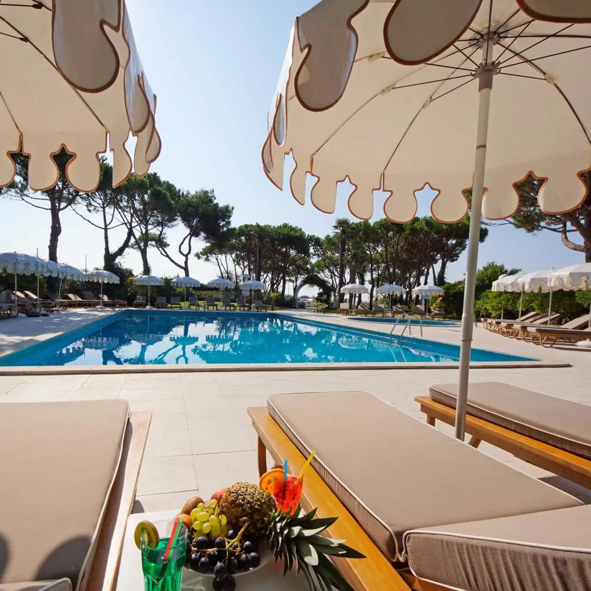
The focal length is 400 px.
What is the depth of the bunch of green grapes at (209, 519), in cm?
130.0
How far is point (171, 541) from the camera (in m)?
1.194
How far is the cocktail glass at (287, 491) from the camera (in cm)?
143.0
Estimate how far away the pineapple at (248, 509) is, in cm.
132.4
